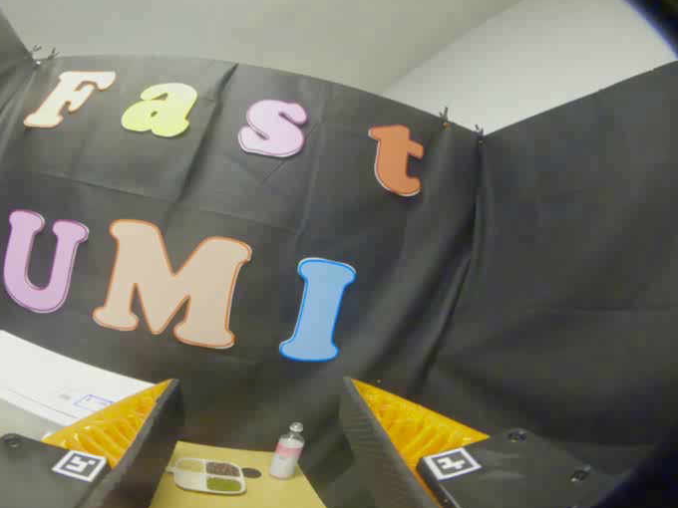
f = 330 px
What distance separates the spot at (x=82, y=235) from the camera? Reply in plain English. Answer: Seen from the camera, the spot at (x=82, y=235) lies at a depth of 62.5 centimetres.
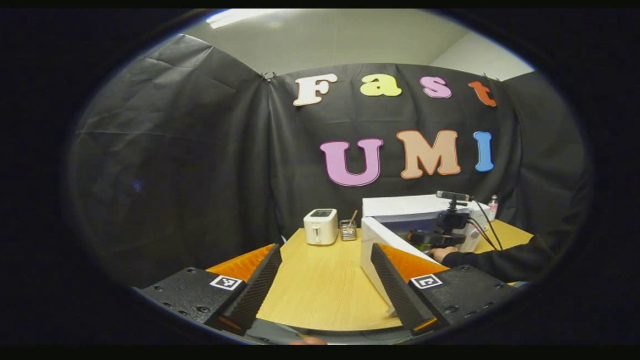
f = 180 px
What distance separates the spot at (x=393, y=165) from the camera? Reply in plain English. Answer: Seen from the camera, the spot at (x=393, y=165) lies at a depth of 84.0 centimetres.
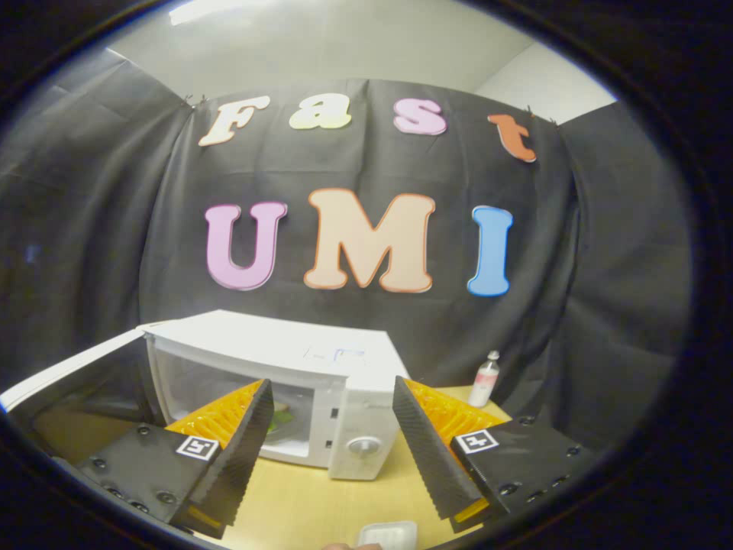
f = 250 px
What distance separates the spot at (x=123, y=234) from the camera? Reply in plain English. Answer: Seen from the camera, the spot at (x=123, y=234) lies at a depth of 54.1 centimetres.
